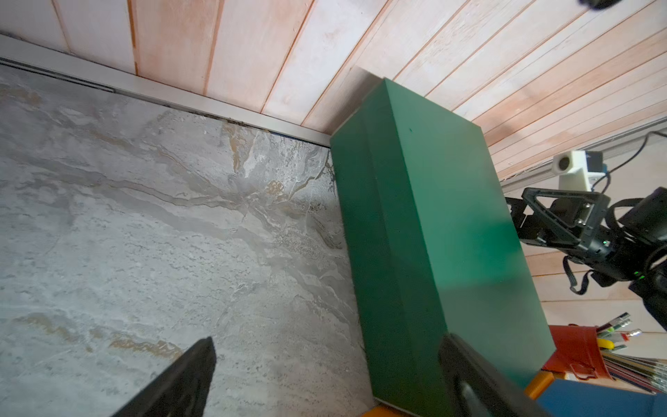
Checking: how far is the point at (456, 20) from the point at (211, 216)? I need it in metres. That's roughly 0.320 metres.
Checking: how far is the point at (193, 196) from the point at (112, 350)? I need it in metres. That's roughly 0.127 metres.
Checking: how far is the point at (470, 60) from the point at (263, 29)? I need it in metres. That's roughly 0.257 metres.
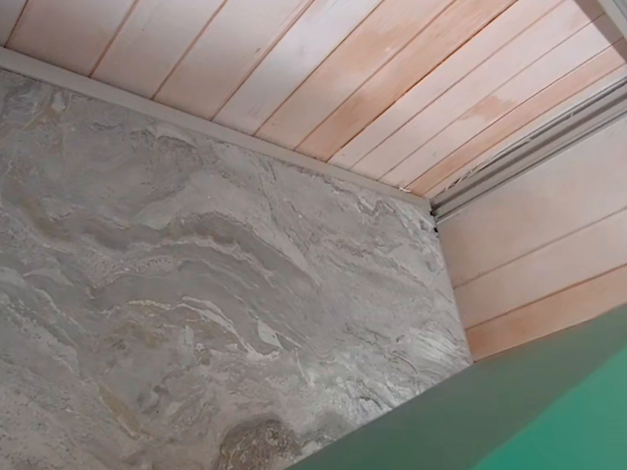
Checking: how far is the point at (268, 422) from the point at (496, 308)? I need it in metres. That's roughly 0.536 metres.
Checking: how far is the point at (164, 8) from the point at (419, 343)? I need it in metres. That's roughly 0.484 metres.
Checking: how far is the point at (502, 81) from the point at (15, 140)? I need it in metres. That's roughly 0.579 metres.
